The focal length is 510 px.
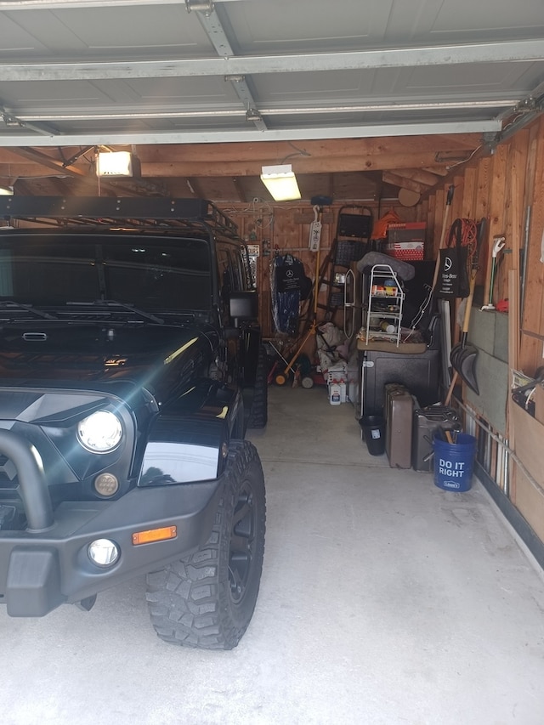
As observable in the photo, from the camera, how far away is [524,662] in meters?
2.10

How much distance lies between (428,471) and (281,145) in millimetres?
3087

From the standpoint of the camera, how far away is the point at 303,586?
2584 mm

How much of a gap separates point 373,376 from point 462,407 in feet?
2.95

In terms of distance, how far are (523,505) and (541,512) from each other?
0.29m

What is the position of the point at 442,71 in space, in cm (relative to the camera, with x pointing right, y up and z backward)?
(79, 134, -237)

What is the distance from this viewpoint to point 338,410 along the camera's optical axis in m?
6.02

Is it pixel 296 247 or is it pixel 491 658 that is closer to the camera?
pixel 491 658

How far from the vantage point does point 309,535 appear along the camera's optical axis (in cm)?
310

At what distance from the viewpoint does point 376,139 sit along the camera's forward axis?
4457 mm

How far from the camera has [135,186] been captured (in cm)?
660

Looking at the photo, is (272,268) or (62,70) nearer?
(62,70)

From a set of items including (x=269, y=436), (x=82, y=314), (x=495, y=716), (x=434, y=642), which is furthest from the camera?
(x=269, y=436)

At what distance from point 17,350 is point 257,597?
5.19 ft

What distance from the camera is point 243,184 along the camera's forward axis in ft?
24.2

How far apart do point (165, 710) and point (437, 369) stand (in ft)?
12.5

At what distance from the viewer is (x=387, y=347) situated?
4.89m

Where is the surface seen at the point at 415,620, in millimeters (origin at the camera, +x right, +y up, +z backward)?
(654, -1179, -2348)

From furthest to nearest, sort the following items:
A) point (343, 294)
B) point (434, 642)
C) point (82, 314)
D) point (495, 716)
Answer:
point (343, 294) > point (82, 314) > point (434, 642) > point (495, 716)

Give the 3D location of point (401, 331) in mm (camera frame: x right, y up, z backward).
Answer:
(1291, 313, -5125)

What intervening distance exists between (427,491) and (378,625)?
1619 mm

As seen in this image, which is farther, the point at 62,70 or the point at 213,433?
the point at 62,70

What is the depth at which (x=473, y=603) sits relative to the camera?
246cm
